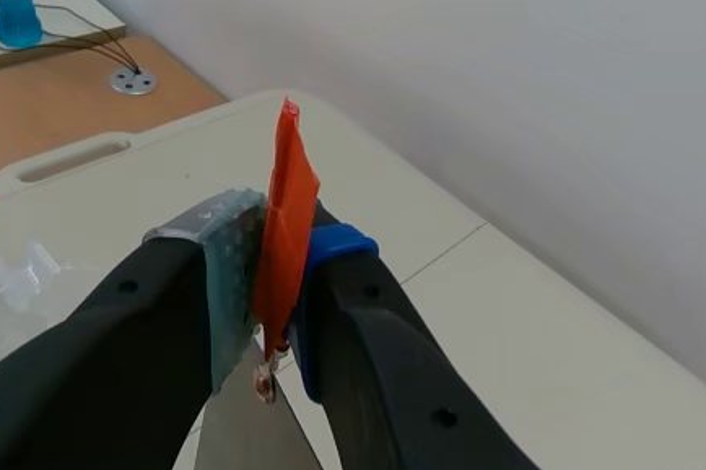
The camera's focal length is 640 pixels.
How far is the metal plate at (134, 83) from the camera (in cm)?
100.2
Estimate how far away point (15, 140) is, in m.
0.882
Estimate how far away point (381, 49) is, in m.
0.808
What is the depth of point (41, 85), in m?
0.984
